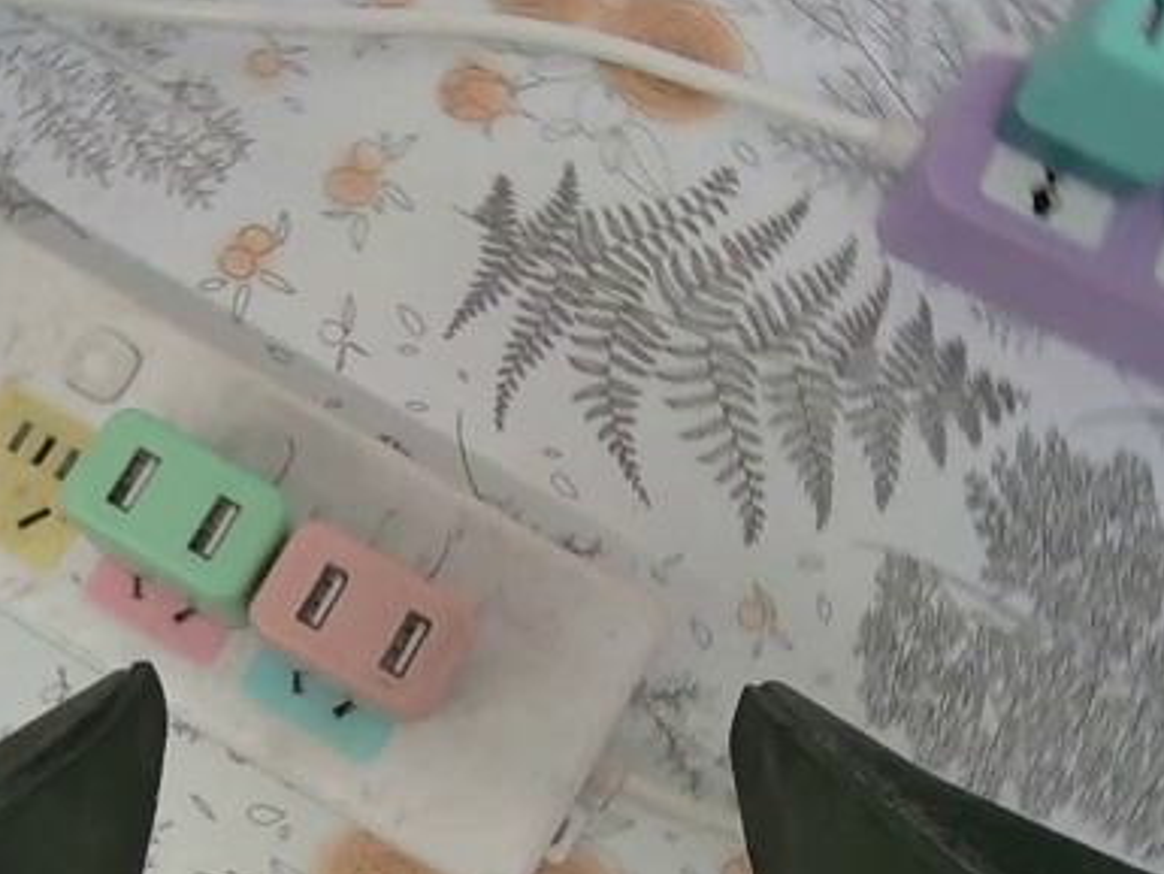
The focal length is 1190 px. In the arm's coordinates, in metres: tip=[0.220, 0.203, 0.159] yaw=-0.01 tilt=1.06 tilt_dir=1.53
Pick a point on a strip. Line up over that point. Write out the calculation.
Strip: at (527, 706)
Where the gripper would land: (419, 737)
Error right in the image ≈ 0.024 m
Error up in the image ≈ 0.007 m
Image right, in the arm's axes = (cos(yaw), sin(yaw)) = (cos(-0.01), sin(-0.01)) = (1.000, -0.010)
Image up, in the arm's axes = (-sin(yaw), cos(yaw)) = (0.010, 1.000)
Move = error right × image right + error up × image up = 0.024 × (1.000, -0.010) + 0.007 × (0.010, 1.000) = (0.024, 0.007) m
Goal = tip + move = (0.220, 0.203) + (0.024, 0.007) = (0.244, 0.210) m
Distance to move = √(0.024² + 0.007²) = 0.025 m
Lined up before moving (within 0.02 m)? 0.025 ≥ 0.02, so no
